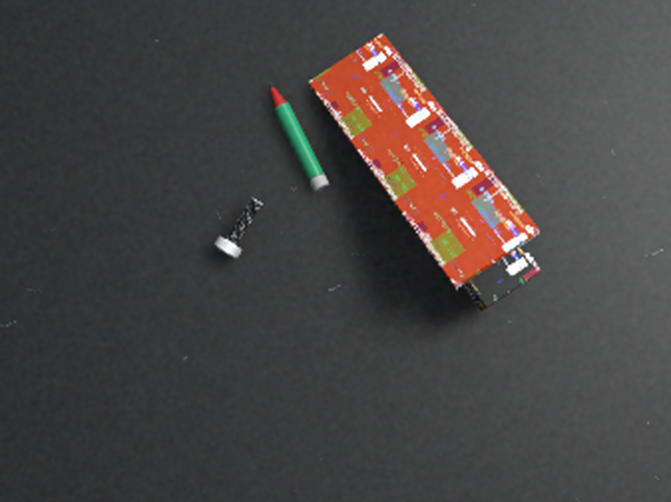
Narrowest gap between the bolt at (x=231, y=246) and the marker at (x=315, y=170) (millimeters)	44
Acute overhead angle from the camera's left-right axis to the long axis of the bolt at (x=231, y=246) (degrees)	58
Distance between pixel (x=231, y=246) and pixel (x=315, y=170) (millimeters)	96
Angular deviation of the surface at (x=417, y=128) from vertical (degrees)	68
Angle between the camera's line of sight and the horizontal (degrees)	82
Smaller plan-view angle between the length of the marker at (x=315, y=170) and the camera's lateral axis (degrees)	64
